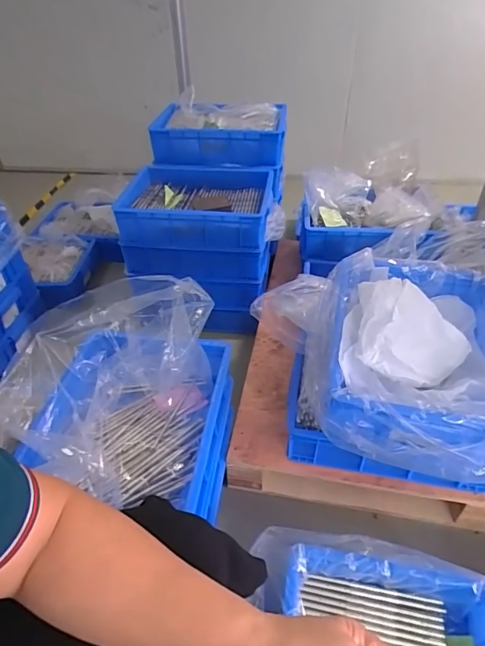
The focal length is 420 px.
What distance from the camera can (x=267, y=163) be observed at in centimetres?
123.2

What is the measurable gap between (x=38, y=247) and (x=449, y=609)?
5.221 feet

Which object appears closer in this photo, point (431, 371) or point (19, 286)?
point (431, 371)

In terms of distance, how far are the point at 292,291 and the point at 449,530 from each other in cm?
61.2

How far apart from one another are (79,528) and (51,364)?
0.443m

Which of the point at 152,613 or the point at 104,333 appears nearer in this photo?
the point at 152,613

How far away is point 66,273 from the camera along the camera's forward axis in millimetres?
1445

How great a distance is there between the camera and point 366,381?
73.1 cm

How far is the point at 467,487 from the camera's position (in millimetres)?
797

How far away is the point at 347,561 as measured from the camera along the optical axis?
0.629 metres

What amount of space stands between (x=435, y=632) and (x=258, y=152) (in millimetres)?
1161

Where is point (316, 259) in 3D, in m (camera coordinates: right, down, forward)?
(0.218, -0.187, 1.229)

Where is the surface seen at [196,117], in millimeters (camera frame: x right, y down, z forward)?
(-154, -689, 1395)

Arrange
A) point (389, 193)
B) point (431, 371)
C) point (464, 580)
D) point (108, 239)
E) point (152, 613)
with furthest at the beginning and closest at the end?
1. point (108, 239)
2. point (389, 193)
3. point (431, 371)
4. point (464, 580)
5. point (152, 613)

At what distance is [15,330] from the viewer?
122.7 cm

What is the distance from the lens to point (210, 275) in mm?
1176

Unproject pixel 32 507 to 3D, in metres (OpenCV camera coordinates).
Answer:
(-0.164, 0.144, 0.324)

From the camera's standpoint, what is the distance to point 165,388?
868 mm

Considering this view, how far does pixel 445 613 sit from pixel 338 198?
38.35 inches

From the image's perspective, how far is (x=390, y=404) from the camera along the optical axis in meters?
0.635

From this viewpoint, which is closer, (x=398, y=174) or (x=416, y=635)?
(x=416, y=635)

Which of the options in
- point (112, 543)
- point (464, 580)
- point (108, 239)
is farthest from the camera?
point (108, 239)

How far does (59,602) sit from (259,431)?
2.035ft
